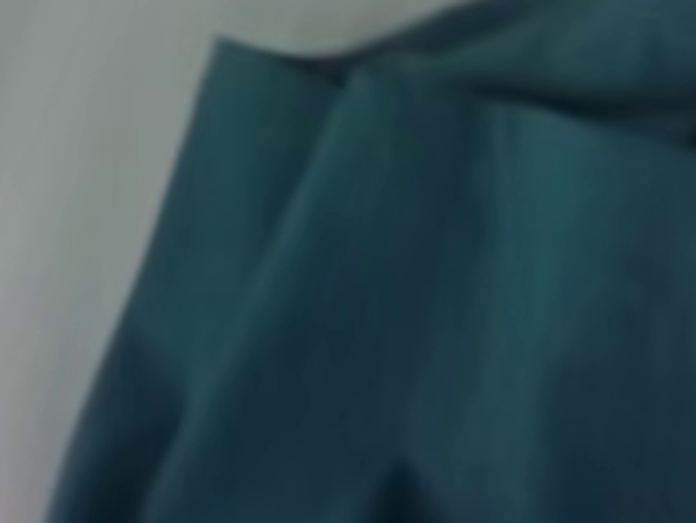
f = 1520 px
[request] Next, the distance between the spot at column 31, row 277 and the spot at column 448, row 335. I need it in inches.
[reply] around 11.5 inches
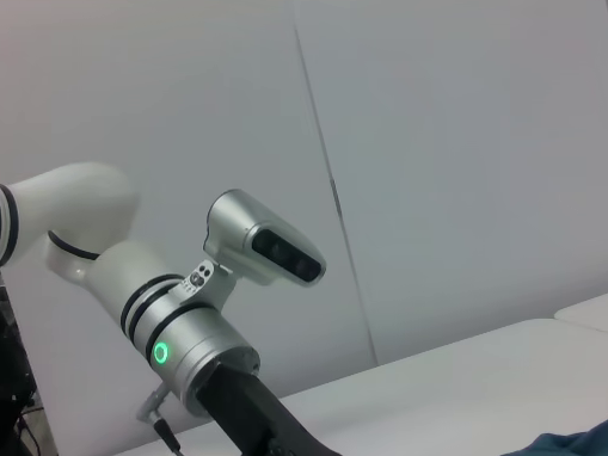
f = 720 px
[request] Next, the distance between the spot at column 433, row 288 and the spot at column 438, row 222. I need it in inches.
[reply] around 3.6 inches
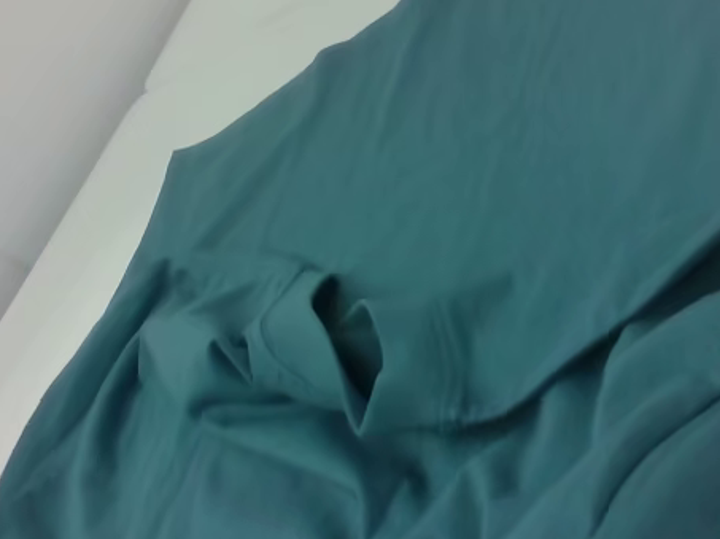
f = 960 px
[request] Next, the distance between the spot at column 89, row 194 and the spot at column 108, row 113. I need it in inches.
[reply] around 6.4 inches
